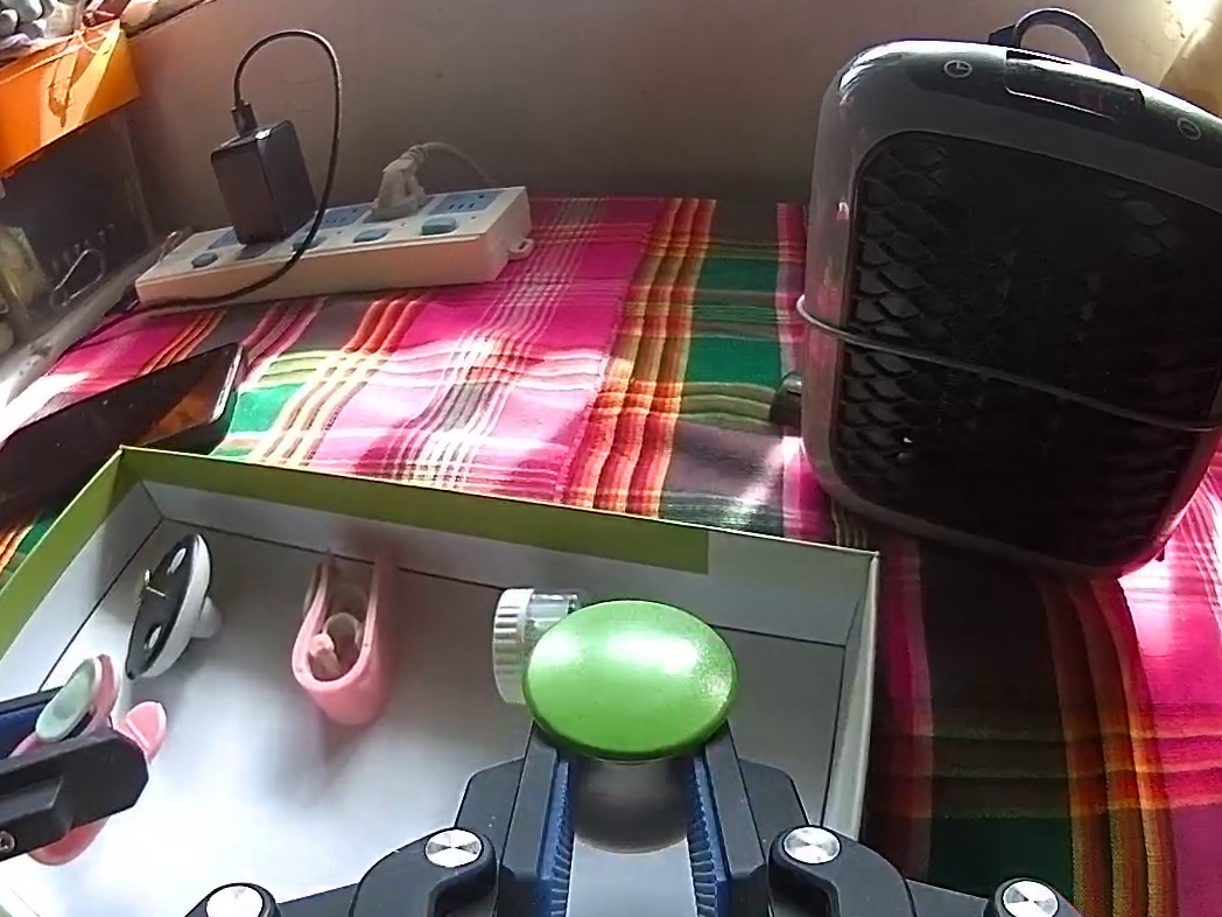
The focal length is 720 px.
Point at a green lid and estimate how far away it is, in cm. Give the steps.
Location: (629, 680)
Edge pixels: (524, 680), (736, 680)
Apparent size = 736 − 524 = 212 px
True size ≈ 3.2 cm
Depth = focal length × true size ÷ apparent size = 720 × 3.2 ÷ 212 = 10.9 cm
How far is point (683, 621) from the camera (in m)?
0.12
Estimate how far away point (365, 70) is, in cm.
41.4
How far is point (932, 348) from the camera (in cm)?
15.0
